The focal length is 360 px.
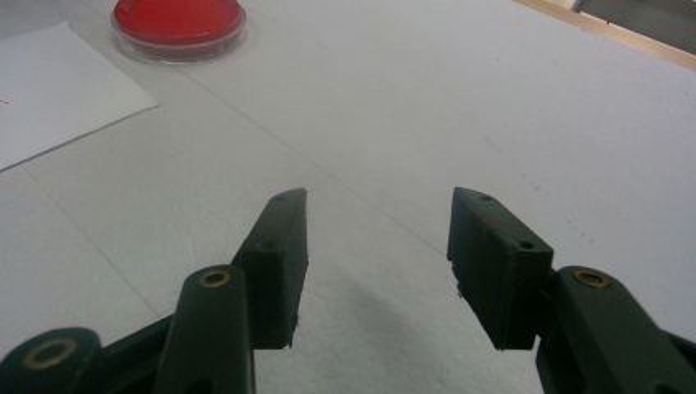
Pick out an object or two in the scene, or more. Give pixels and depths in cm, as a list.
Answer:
- dish [179, 20]: 22.1 cm
- paper [50, 81]: 19.0 cm

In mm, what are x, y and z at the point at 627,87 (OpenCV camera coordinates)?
(208, -80, 262)

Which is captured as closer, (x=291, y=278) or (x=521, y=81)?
(x=291, y=278)

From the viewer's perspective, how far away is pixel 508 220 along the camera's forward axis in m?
0.08

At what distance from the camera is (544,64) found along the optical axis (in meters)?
0.27

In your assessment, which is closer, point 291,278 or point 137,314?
point 291,278

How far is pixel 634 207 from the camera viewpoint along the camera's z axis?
0.608 ft

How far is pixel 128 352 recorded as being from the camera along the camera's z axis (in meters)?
0.06

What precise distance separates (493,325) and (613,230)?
13.9 centimetres

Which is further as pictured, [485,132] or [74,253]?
[485,132]

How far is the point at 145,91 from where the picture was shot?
19.4 centimetres

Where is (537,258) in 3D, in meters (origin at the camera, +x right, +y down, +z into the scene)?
(0.037, 0.012, 0.068)

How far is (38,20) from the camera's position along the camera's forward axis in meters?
0.23

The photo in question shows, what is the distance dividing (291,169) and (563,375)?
13.5 centimetres

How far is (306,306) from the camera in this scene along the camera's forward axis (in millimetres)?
131

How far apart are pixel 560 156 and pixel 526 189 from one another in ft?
0.13

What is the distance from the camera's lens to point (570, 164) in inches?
7.88
